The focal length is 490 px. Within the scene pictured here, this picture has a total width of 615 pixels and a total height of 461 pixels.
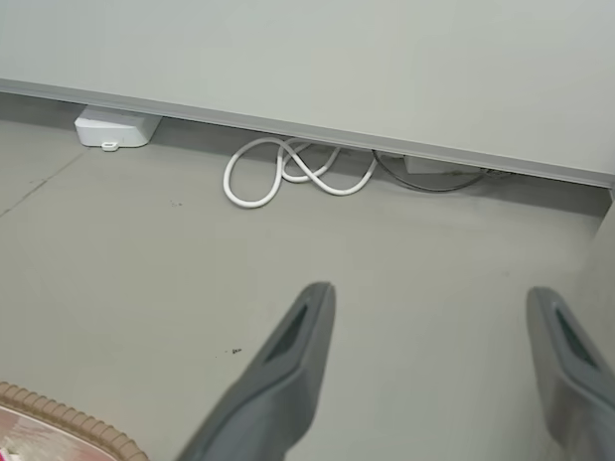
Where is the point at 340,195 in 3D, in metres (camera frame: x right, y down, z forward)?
(0.044, -0.047, 0.682)

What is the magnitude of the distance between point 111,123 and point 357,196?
14.29 inches

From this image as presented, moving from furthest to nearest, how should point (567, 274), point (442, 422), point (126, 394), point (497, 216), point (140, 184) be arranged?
point (140, 184) > point (497, 216) > point (567, 274) > point (126, 394) > point (442, 422)

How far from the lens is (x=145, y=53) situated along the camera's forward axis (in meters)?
0.682

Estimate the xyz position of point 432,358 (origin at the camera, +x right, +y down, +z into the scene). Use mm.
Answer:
(122, 129, 471)

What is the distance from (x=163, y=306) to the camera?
1.817 ft

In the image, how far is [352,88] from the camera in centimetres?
61.2

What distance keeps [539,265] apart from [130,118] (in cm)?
60.7

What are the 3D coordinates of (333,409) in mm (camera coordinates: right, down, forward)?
(21, 164, 442)

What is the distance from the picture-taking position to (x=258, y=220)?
65.2 cm

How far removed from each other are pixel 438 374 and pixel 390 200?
28.1cm

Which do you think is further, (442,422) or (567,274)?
(567,274)

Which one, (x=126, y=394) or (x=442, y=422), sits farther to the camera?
(x=126, y=394)

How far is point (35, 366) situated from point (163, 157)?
34.9cm

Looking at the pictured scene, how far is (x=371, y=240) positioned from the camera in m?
0.610

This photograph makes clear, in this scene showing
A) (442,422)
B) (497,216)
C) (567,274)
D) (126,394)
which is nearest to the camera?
(442,422)

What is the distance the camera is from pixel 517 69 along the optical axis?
0.523 metres

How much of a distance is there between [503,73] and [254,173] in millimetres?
363

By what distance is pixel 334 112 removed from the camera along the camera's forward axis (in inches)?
25.30

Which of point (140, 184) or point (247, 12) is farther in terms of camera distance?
point (140, 184)

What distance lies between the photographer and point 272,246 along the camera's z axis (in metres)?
0.613

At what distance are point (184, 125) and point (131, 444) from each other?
2.079 feet

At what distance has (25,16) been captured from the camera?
2.324ft
